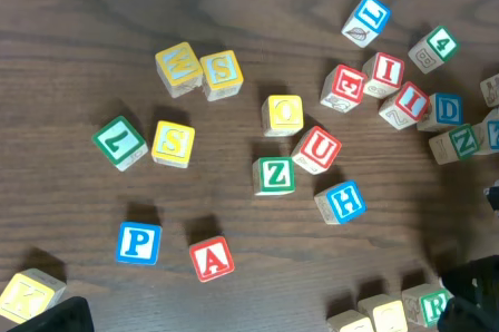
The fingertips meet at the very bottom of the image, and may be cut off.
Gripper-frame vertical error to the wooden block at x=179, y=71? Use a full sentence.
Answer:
In the wrist camera image, the vertical offset of the wooden block at x=179, y=71 from the gripper's pointing line is 29 mm up.
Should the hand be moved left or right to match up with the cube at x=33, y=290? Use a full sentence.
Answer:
The side of the gripper that the cube at x=33, y=290 is on is the left.
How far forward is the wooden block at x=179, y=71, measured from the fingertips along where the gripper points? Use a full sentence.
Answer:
The approach depth from the fingertips to the wooden block at x=179, y=71 is about 240 mm.
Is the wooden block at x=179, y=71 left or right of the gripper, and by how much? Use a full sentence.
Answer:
For the fingers to line up with the wooden block at x=179, y=71, the hand should shift 69 mm to the left.
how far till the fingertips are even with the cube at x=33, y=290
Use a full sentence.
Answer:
Looking down the gripper's axis, the fingertips are behind the cube at x=33, y=290 by 130 mm.
